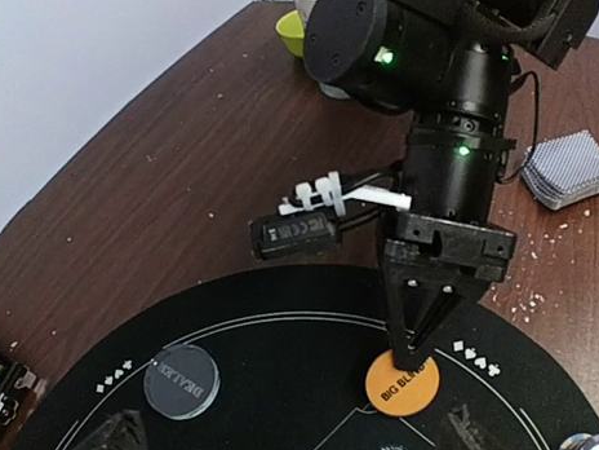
Q1. Which has the larger depth value, the spot at (1, 345) or the spot at (124, 10)?
A1. the spot at (124, 10)

Q2. What's the range from the camera to the spot at (302, 322)? A rough figure will do.
A2. 0.33 m

Q3. What's the depth to the spot at (340, 126)? A rough figure will do.
A3. 0.49 m

Q4. Depth order question: does the spot at (103, 97) come after the spot at (38, 8) going away from the camera?
A4. yes

Q5. How far is the spot at (417, 237) from where the picture was taken? A rough figure will do.
A5. 0.21 m

